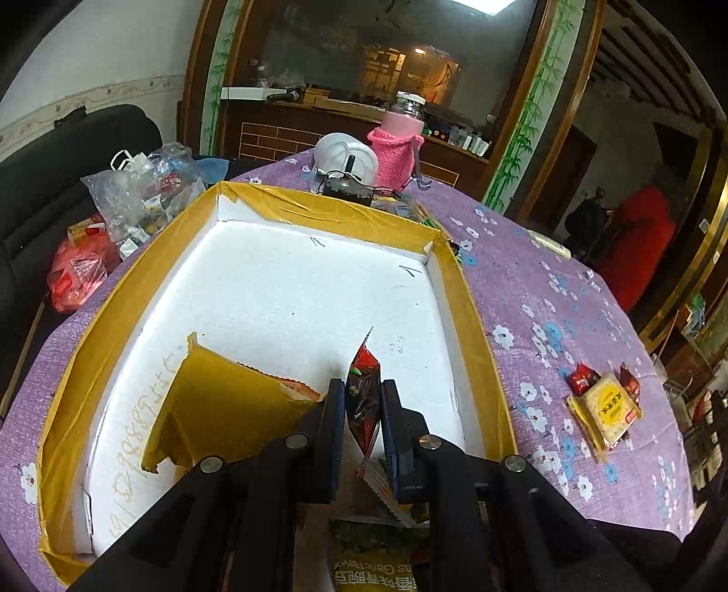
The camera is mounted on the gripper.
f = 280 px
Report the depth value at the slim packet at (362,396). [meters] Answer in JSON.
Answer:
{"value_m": 0.110}
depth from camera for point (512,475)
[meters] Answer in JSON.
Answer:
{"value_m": 0.059}
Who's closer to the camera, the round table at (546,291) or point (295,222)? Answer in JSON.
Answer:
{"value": "point (295,222)"}
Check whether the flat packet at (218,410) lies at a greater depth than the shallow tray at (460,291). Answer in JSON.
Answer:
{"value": false}
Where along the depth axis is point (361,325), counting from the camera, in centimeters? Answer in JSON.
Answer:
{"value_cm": 20.5}
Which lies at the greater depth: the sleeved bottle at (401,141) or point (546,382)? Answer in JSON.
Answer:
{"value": "sleeved bottle at (401,141)"}
